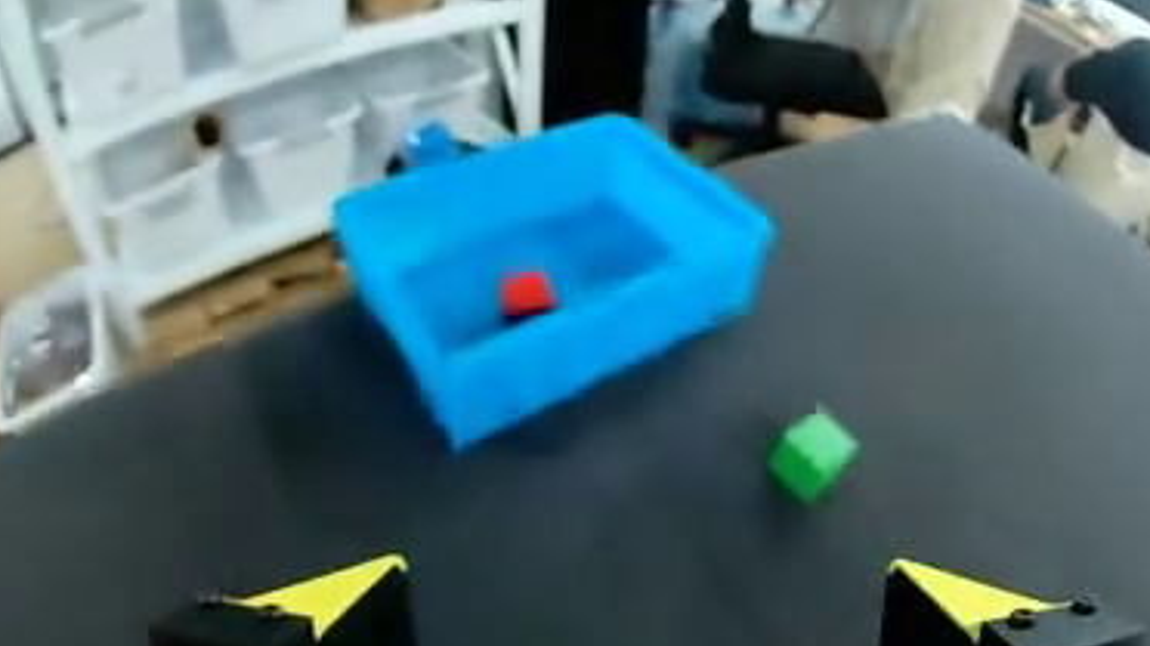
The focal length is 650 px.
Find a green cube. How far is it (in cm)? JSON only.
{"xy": [814, 452], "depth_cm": 33.0}
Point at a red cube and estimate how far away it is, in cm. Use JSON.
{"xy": [527, 292], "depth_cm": 38.9}
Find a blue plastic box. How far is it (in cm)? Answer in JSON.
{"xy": [650, 245], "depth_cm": 48.0}
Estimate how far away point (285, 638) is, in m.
0.068
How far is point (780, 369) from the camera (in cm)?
41.0
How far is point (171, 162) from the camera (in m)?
1.123
